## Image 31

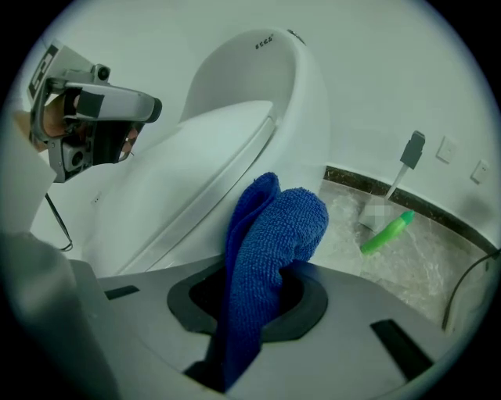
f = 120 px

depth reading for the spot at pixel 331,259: 357mm
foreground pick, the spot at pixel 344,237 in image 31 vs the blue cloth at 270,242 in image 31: the blue cloth at 270,242 in image 31
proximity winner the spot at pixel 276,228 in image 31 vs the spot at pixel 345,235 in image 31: the spot at pixel 276,228 in image 31
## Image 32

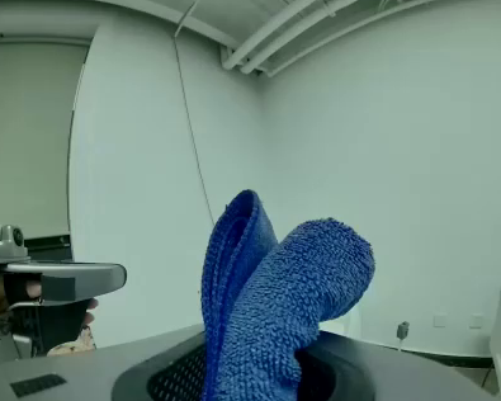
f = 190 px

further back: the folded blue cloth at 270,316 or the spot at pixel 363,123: the spot at pixel 363,123
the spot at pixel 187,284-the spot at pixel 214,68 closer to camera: the spot at pixel 187,284
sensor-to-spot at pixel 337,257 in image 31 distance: 355mm
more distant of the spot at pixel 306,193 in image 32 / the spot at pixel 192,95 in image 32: the spot at pixel 306,193 in image 32
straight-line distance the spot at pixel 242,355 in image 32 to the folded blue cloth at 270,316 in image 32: 16mm
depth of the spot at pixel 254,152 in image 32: 1712mm
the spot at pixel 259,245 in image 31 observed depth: 66mm
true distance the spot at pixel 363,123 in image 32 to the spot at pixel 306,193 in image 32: 705mm
